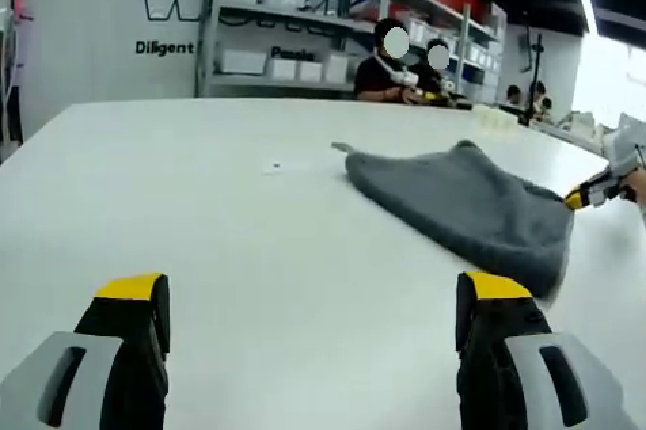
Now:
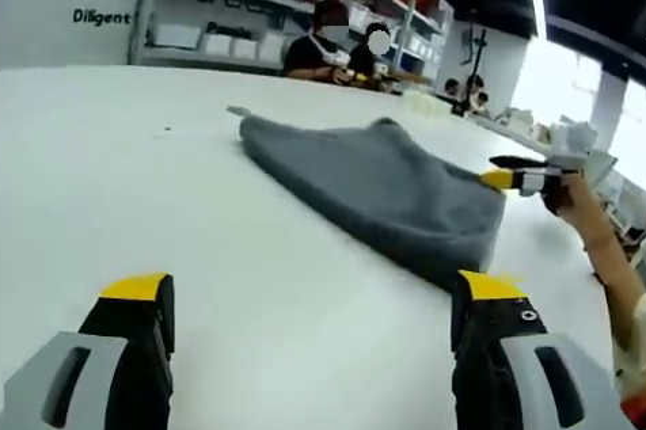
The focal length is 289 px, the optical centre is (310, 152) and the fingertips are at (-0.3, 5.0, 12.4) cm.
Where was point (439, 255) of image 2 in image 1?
[526, 267]
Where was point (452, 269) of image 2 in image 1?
[525, 277]
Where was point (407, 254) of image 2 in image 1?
[502, 268]
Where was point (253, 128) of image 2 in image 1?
[358, 163]
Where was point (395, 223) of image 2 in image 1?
[490, 241]
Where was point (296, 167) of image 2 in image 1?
[401, 196]
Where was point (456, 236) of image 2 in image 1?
[537, 248]
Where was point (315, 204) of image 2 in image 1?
[423, 229]
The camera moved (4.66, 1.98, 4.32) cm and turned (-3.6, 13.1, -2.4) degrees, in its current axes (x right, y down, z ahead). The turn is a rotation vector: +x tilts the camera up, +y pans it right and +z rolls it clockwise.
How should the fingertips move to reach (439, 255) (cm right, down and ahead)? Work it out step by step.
In image 1: (526, 267)
Lens distortion: too large to triangulate
Depth ~ 20.7 cm
Right of the camera ~ 10.4 cm
Down from the camera ~ 8.4 cm
Offset = (right, down, depth) - fingertips = (10.4, 8.4, 20.7) - (-0.3, 5.0, 12.4) = (10.7, 3.4, 8.3) cm
Between the fingers? no
